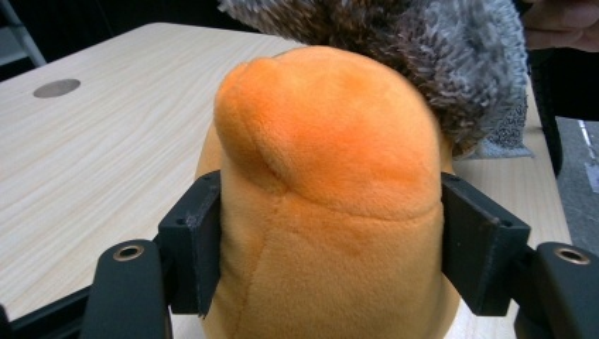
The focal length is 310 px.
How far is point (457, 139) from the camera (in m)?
0.113
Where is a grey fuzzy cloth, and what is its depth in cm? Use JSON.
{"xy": [449, 41], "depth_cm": 10.0}
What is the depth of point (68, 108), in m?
0.331
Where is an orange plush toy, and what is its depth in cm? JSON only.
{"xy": [327, 150], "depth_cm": 6.6}
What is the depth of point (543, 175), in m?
0.235
